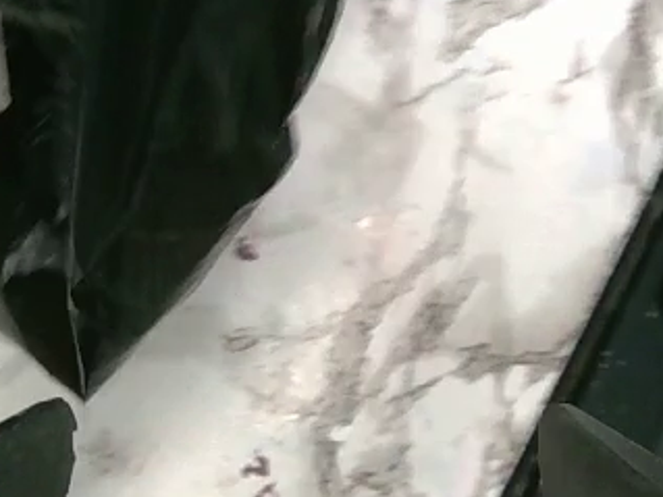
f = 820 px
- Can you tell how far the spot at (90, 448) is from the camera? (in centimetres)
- Somewhere near 27.0 cm.
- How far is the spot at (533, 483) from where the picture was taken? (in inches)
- Somewhere near 12.9 in.
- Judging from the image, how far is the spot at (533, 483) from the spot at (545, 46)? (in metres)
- I'd say 0.191 m.
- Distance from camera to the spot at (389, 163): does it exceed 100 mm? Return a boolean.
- true
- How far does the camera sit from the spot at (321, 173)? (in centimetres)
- Approximately 31.9 cm.
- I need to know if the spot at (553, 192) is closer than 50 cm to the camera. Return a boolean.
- true
